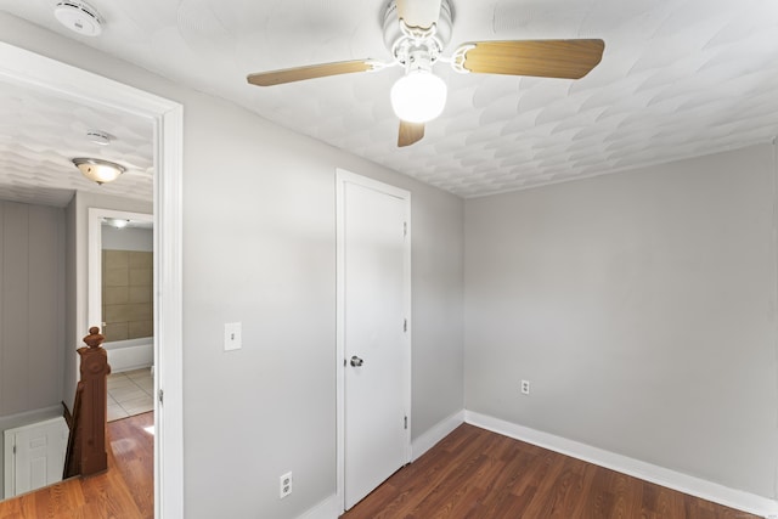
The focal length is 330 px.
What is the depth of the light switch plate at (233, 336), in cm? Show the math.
Opposite edges: (233, 322), (233, 350)
Actual size ~ 13.4 cm
Size in the image = 350 - 322 = 28 px
Depth = focal length * actual size / size in the image = 330 * 13.4 / 28 = 157.9 cm
